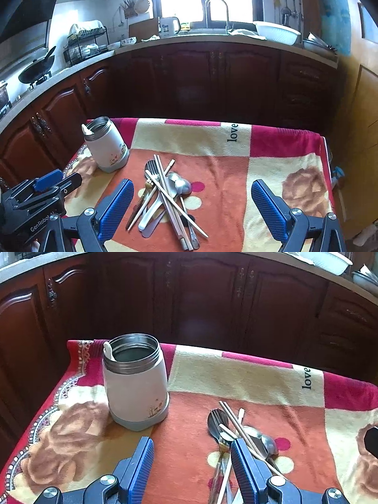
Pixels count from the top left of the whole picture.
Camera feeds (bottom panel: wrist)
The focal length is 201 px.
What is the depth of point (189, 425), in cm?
33.3
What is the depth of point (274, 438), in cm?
32.6
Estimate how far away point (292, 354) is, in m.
1.038
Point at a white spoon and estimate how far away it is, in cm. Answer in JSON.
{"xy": [108, 350], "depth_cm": 24.2}
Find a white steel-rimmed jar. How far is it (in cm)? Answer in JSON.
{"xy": [135, 381], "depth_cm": 25.6}
